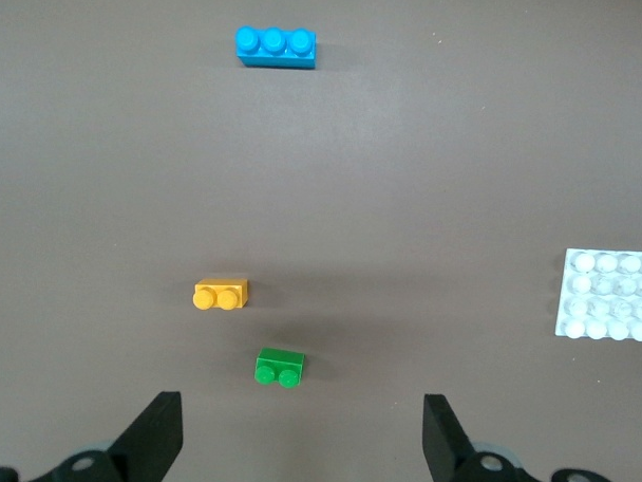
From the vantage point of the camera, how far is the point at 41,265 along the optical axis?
57.9 cm

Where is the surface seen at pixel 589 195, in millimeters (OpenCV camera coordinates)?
(369, -63, 550)

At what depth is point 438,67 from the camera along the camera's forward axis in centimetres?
52.9

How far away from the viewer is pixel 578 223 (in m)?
0.556

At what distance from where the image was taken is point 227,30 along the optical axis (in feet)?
1.732

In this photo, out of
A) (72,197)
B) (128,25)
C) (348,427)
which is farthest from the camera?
(348,427)

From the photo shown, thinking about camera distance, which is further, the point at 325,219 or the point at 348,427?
the point at 348,427

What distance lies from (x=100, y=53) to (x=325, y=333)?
1.567ft

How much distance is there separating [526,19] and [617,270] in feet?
1.170

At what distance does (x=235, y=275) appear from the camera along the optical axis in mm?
576

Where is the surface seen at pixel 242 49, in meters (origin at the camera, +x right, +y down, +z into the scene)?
(-0.092, -0.225, 0.485)

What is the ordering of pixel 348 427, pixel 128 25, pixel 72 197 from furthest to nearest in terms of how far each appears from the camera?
1. pixel 348 427
2. pixel 72 197
3. pixel 128 25

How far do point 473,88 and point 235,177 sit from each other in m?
0.335

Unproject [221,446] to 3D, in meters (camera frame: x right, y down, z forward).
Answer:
(-0.151, 0.312, 0.615)

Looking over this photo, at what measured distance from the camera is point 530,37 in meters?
0.520

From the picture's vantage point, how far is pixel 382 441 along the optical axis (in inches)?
23.96

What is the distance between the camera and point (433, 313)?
0.578 meters

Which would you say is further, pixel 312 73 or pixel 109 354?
pixel 109 354

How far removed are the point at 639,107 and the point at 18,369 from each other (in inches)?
37.08

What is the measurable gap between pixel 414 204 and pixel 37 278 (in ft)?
1.767

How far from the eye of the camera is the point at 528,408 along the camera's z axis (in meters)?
0.596

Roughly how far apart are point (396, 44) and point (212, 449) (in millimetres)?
633

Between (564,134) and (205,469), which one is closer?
(564,134)
